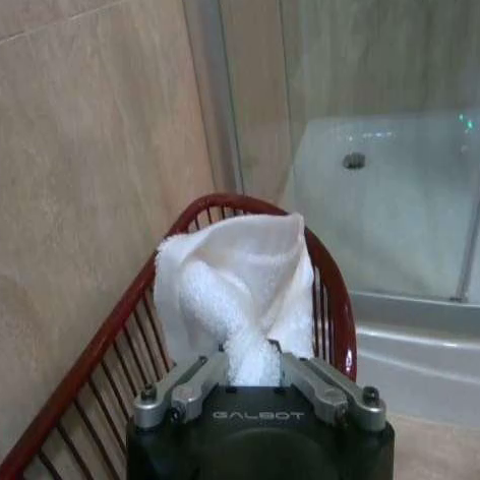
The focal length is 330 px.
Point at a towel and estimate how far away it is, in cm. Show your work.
Location: (234, 279)
Endpoints: (155, 300), (311, 300)
Size in pixels = 311 - 155 = 156 px
Physical size ≈ 9.8 cm
Depth = focal length * physical size / size in pixels = 330 * 9.8 / 156 = 20.7 cm
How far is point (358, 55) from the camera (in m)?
0.440
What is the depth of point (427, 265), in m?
0.531
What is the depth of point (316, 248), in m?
0.344
